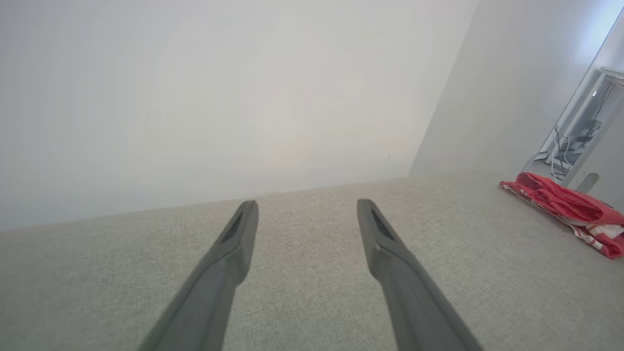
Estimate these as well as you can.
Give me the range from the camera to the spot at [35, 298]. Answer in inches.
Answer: 6.5 inches
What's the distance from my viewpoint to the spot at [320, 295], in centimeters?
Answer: 19.5 centimeters
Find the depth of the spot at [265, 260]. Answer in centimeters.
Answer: 21.8 centimeters
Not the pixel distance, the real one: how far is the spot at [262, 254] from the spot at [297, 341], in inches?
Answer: 3.0 inches
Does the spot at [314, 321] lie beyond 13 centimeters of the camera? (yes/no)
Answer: yes
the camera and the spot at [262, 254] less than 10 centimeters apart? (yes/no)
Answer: no
